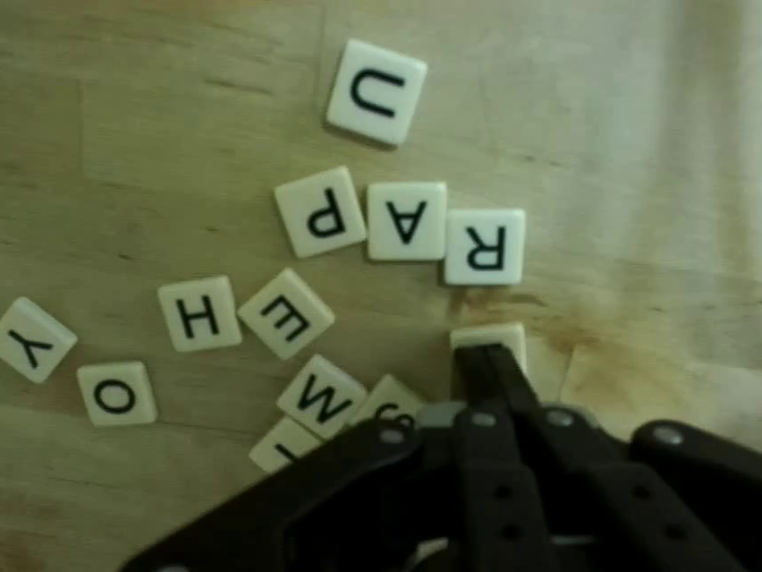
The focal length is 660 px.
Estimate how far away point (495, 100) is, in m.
0.150
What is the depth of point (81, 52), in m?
0.153
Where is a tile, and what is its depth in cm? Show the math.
Location: (31, 341)
Endpoints: (0, 318), (59, 362)
Span in pixels = √((59 − 0)² + (362 − 318)²) = 74 px
Actual span ≈ 1.9 cm
Depth = focal length × actual span ÷ span in pixels = 660 × 1.9 ÷ 74 = 16.9 cm
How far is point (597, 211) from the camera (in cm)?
15.7
